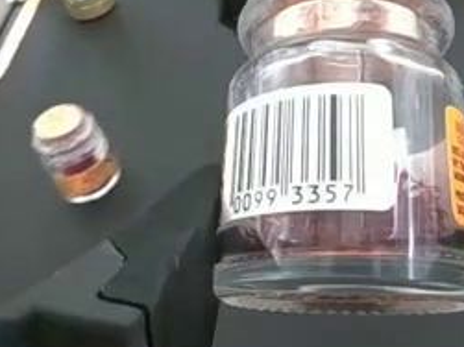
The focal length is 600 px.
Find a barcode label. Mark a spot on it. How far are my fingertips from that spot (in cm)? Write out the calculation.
Where the fingertips would meet: at (353, 190), depth ~ 10.9 cm
Barcode label: at (311, 163), depth ~ 8.2 cm
Forward = object depth - fingertip depth = 8.2 - 10.9 = -2.7 cm
Right of the fingertips ~ -0.8 cm
Down from the fingertips ~ -0.8 cm
Straight-line distance = sqrt(forward**2 + right**2 + down**2) = sqrt((-2.7)**2 + (-0.8)**2 + (-0.8)**2) = 2.9 cm
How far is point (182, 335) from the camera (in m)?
0.067
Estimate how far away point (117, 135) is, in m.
0.447
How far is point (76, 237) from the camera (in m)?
0.380
